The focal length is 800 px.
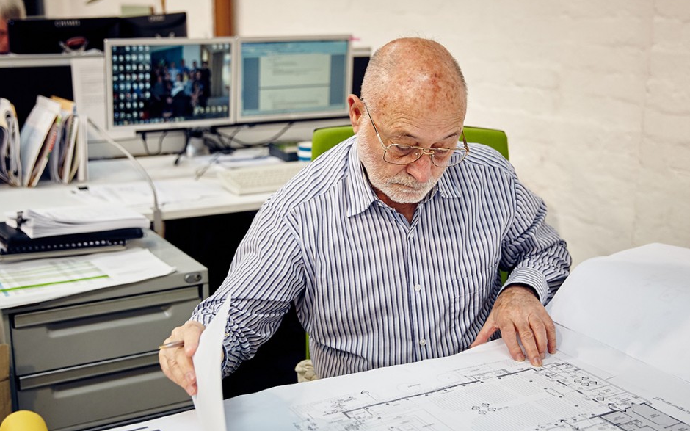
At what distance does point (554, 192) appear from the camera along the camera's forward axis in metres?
2.72

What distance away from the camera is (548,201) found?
2753 mm

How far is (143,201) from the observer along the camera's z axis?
2396 millimetres

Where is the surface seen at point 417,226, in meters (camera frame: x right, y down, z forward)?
(0.13, 0.02, 1.47)

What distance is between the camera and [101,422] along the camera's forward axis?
1.94 m

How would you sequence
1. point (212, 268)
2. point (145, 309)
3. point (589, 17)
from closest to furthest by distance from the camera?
1. point (145, 309)
2. point (589, 17)
3. point (212, 268)

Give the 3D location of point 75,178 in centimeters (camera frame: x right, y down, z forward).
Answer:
(-91, -13, 269)

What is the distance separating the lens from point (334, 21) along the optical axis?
4.07m

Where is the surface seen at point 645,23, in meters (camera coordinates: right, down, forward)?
(0.86, -0.55, 2.30)

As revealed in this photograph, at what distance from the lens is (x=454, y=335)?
1487 mm

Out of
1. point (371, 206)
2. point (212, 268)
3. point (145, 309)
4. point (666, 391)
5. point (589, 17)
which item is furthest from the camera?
point (212, 268)

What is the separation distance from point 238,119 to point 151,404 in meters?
1.28

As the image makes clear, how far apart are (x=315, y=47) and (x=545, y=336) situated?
1986 mm

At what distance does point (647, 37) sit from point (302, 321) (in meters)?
1.42

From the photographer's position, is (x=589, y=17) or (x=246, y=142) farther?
(x=246, y=142)

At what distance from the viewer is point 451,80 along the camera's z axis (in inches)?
50.8

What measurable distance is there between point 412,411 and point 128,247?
4.16 feet

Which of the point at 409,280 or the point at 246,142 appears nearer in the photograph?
the point at 409,280

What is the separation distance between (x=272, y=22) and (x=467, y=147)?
3301mm

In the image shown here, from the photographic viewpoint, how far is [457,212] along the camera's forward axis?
1.51 meters

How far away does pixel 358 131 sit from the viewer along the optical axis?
1.40 m

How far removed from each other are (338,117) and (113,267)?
1446 mm

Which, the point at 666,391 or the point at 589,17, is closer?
the point at 666,391
